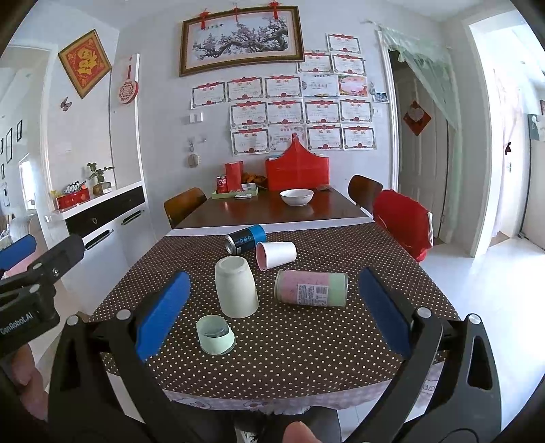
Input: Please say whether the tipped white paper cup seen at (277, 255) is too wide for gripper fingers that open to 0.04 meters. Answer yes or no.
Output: Yes
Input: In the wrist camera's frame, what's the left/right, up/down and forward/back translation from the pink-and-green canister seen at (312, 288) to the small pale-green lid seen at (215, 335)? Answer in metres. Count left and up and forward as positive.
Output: (0.159, -0.053, -0.082)
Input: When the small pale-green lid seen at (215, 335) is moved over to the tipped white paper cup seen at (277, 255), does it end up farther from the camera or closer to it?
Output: farther
